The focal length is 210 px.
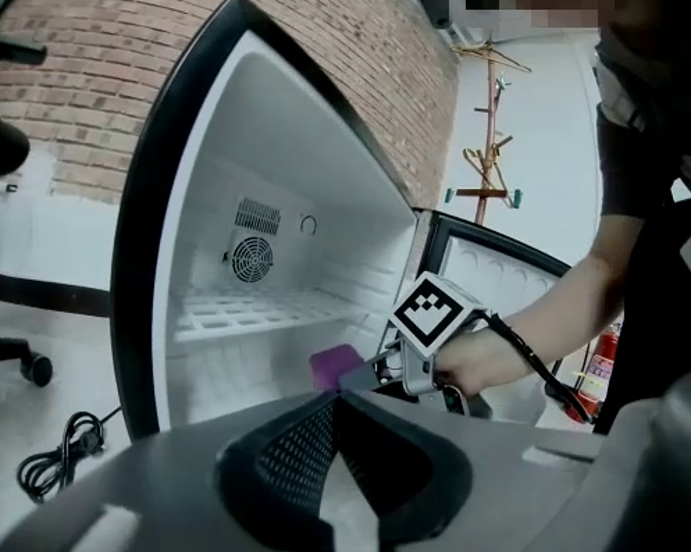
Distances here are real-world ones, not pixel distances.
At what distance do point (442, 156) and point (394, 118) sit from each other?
59.0 centimetres

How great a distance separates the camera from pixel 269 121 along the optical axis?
167 mm

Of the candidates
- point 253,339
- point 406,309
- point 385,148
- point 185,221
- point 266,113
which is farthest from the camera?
point 385,148

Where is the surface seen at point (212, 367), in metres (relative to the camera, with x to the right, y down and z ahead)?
(-0.257, 0.174, 0.339)

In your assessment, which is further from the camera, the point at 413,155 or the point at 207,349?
the point at 413,155

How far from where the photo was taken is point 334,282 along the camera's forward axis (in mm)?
466

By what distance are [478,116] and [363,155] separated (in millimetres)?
1880

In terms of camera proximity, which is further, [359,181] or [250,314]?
[359,181]

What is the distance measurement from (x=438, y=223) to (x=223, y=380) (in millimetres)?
522

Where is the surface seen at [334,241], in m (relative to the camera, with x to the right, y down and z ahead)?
(-0.025, -0.078, 0.469)

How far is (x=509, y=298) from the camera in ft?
1.182

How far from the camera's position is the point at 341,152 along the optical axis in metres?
0.207

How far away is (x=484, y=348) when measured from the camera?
0.181 metres

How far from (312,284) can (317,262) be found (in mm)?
55

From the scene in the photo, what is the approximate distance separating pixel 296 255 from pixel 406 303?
0.968 feet

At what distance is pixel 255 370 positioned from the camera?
42.8 centimetres

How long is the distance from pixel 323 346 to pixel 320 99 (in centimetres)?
45.4

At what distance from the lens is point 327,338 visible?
468mm

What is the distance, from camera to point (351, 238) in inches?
17.66

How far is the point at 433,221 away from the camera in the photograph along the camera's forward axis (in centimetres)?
37.3

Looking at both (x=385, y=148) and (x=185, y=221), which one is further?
(x=385, y=148)

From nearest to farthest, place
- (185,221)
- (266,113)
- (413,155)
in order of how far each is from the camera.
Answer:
(266,113) → (185,221) → (413,155)

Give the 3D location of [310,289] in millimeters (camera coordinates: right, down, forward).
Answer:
(-78, 31, 464)
